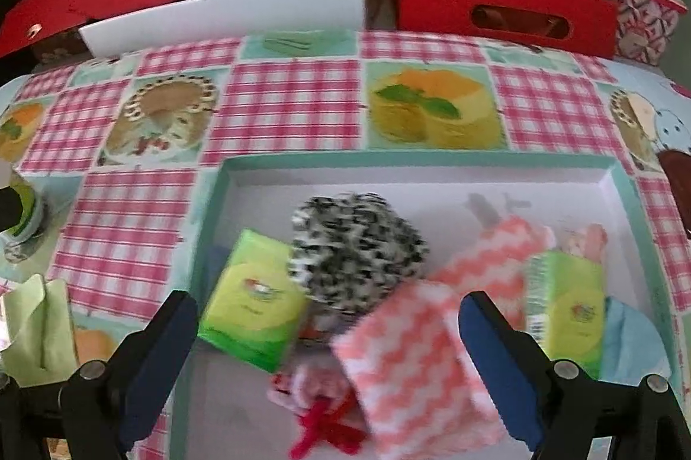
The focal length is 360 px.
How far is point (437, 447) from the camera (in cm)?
14.5
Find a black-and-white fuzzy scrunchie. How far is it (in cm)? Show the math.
Position in the image: (357, 252)
Edges: (310, 198), (382, 301)
Span in the image = √((382 - 310)² + (301 - 198)²) = 126 px
Real span ≈ 5.7 cm
Distance from the camera = focal length · real span / span in the image = 360 · 5.7 / 126 = 16.3 cm
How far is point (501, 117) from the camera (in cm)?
27.5
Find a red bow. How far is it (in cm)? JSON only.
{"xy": [322, 433], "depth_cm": 14.9}
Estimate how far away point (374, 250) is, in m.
0.150
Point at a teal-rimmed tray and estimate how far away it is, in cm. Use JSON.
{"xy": [411, 164], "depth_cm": 23.2}
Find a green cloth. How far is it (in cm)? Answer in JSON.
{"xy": [38, 329], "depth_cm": 19.9}
